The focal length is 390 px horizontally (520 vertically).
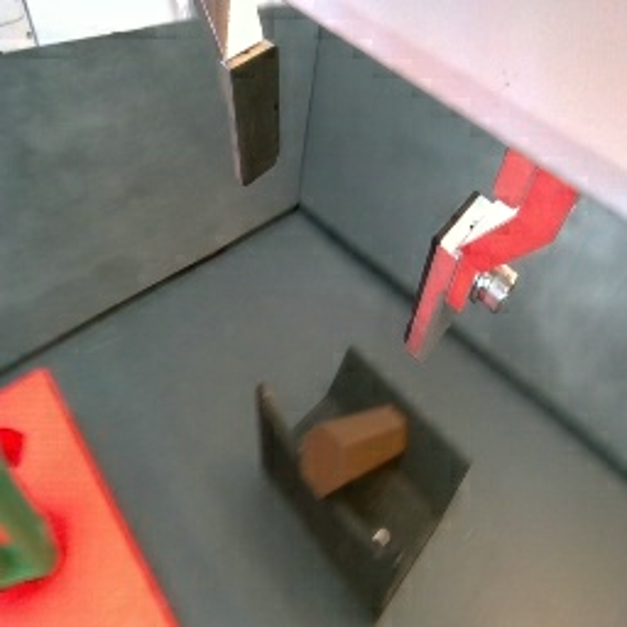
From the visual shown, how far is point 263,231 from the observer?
50.4 cm

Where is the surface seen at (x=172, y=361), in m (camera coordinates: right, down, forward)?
(-0.129, 0.033, 0.370)

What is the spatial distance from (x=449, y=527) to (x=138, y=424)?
261 millimetres

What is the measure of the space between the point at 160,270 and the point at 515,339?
374 millimetres

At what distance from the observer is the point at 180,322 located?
40.2 centimetres

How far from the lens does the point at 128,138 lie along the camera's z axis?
0.416 m

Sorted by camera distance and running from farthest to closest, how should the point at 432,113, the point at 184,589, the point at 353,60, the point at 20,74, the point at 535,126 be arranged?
the point at 353,60 → the point at 432,113 → the point at 20,74 → the point at 184,589 → the point at 535,126

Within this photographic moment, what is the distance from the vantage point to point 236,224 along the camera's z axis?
477 mm

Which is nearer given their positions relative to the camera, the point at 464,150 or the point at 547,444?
the point at 547,444

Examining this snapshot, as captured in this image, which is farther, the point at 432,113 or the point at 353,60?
the point at 353,60

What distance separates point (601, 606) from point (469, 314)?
0.205 m

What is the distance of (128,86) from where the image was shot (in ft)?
1.376

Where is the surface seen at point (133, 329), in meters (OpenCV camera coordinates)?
(-0.177, 0.010, 0.392)

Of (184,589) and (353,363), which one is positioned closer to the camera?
(184,589)

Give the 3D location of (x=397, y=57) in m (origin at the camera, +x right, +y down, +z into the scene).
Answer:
(0.019, -0.040, 0.079)

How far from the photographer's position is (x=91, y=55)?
1.321ft

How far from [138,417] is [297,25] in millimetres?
453

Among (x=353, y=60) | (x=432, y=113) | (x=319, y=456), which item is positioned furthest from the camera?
(x=353, y=60)

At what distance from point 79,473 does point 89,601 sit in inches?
2.52

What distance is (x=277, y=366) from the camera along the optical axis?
37.3 centimetres

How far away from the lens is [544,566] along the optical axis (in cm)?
27.6

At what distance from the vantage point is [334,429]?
0.231m

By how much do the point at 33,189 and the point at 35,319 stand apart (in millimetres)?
94
